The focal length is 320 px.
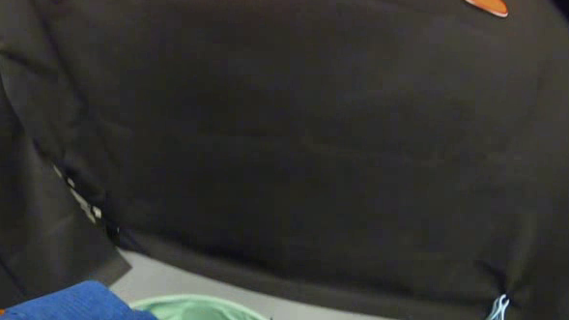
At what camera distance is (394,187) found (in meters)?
0.773

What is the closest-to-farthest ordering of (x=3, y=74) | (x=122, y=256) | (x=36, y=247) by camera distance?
(x=3, y=74) < (x=36, y=247) < (x=122, y=256)

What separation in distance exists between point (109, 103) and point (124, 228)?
570 millimetres

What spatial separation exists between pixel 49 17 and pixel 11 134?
1.576 feet

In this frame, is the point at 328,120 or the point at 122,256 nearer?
the point at 328,120

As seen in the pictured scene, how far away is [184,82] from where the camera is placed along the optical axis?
2.227 feet

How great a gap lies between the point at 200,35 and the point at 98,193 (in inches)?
28.43

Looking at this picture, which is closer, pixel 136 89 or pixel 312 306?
pixel 136 89

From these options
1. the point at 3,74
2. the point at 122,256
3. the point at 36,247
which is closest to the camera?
the point at 3,74

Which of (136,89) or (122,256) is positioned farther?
(122,256)

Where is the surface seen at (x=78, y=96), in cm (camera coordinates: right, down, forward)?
(-55.1, -23.3, 71.8)

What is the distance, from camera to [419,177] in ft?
2.458

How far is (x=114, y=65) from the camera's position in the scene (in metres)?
0.660

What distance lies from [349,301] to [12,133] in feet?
4.430

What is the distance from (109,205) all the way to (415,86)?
1036mm

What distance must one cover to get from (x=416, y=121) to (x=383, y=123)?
8.7 centimetres

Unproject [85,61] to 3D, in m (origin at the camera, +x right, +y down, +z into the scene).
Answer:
(-0.481, -0.322, 0.654)

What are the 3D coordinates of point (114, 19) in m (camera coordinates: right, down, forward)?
(-0.352, -0.401, 0.589)

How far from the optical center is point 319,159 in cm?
75.8

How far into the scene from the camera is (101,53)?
64.2 centimetres

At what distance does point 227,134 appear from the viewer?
748mm

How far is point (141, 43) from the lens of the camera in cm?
62.5

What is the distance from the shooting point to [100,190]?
0.916 metres
